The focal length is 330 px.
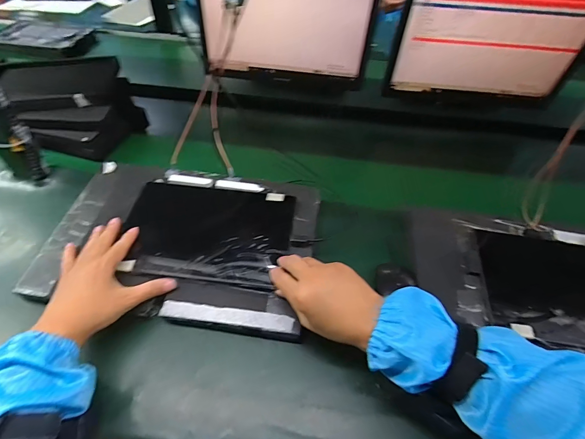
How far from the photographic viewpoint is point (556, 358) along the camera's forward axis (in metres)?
0.301

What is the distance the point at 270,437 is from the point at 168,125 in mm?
722

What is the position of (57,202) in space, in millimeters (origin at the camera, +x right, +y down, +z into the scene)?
(-417, -29, 590)

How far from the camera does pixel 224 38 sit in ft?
2.381

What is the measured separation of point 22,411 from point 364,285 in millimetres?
349

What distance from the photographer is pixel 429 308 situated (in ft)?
1.191

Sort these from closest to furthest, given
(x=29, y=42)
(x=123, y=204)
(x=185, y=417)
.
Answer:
(x=185, y=417) < (x=123, y=204) < (x=29, y=42)

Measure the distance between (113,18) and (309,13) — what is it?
0.737 meters

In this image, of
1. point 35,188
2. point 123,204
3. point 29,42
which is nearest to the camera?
point 123,204

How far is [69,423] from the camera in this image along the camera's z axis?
0.333 metres

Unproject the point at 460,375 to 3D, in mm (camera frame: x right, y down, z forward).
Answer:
(164, 153, 325)

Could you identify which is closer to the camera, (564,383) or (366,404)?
(564,383)

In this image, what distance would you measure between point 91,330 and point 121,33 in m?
0.996

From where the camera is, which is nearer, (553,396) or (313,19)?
(553,396)

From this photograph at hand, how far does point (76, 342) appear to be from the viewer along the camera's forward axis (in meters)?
0.363

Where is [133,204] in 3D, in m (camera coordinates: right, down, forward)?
(-0.244, -0.022, 0.512)

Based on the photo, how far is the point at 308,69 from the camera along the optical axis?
74.1 cm

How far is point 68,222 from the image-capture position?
0.518 metres

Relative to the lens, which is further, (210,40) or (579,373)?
(210,40)

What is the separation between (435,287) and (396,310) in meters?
0.147

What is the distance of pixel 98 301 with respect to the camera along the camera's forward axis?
393 millimetres

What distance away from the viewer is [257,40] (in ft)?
2.375

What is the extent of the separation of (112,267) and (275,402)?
265mm
